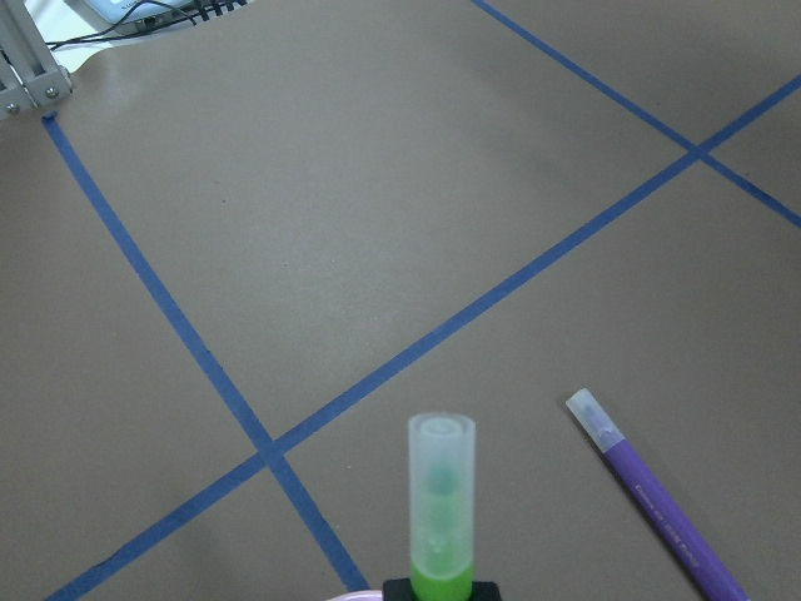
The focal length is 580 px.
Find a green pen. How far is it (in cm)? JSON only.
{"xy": [441, 437], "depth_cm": 14.1}
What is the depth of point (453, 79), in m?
0.510
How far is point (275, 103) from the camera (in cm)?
49.3
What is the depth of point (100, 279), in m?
0.396
